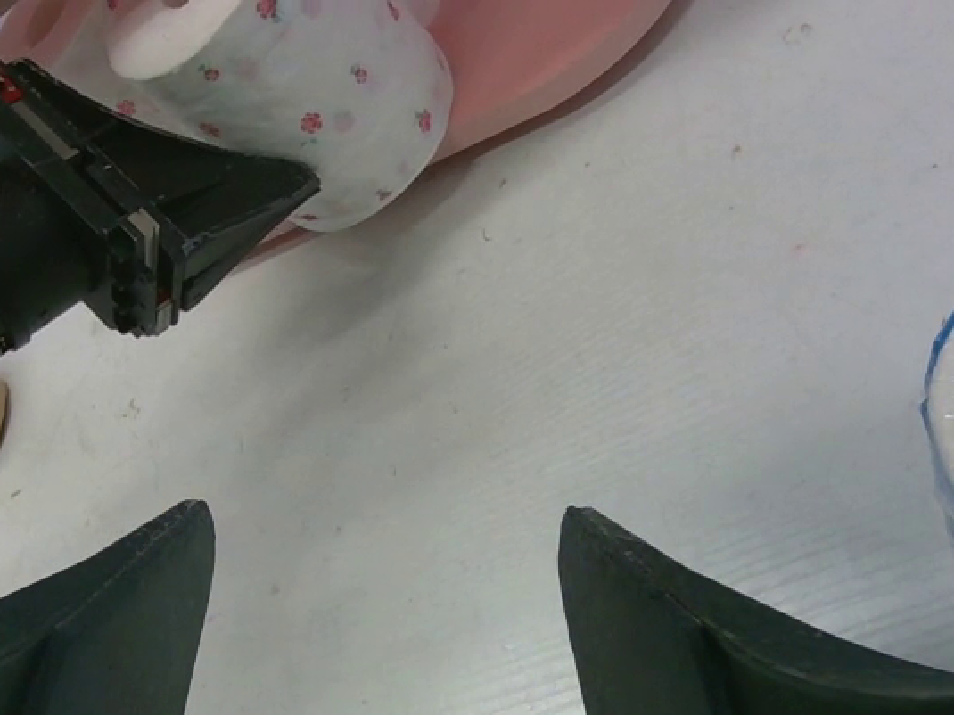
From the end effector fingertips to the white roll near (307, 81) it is 23.1 centimeters.
